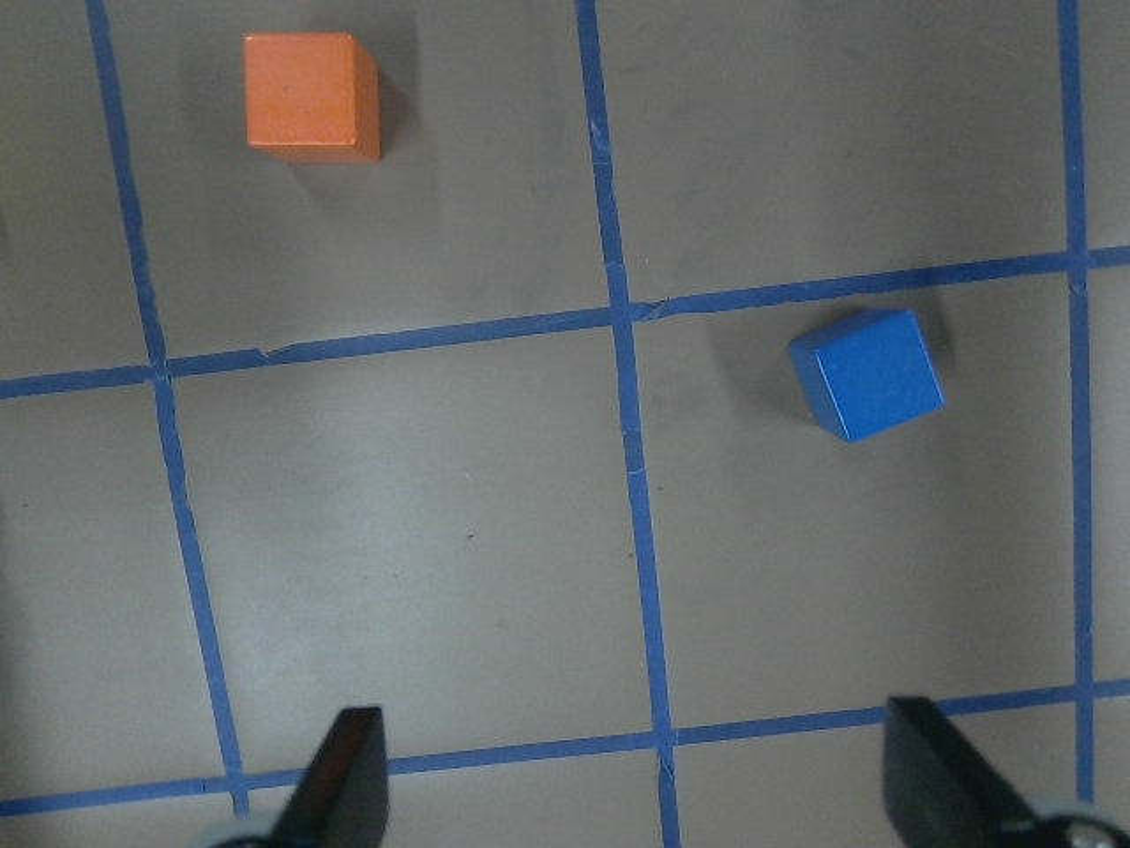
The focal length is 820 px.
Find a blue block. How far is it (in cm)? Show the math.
Location: (866, 370)
Edges: (806, 397), (926, 349)
Apparent size = sqrt((926 - 806)^2 + (397 - 349)^2) = 129 px
Physical size: about 6.1 cm
Depth = focal length * physical size / apparent size = 820 * 6.1 / 129 = 38.8 cm
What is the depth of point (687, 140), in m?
0.415
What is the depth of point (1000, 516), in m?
0.444
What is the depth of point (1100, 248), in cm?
42.2
